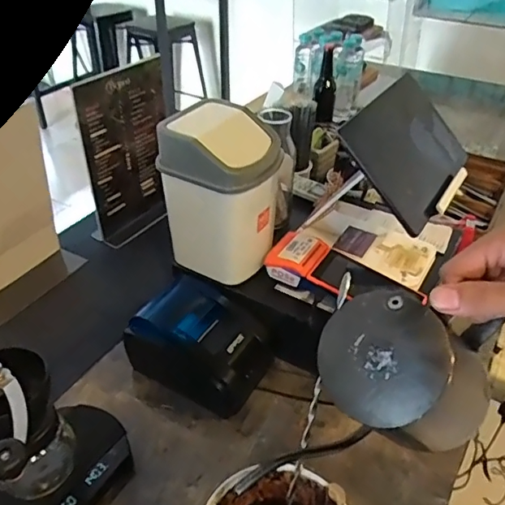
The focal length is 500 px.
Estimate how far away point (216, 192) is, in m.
0.65
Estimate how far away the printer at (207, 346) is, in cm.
72.0
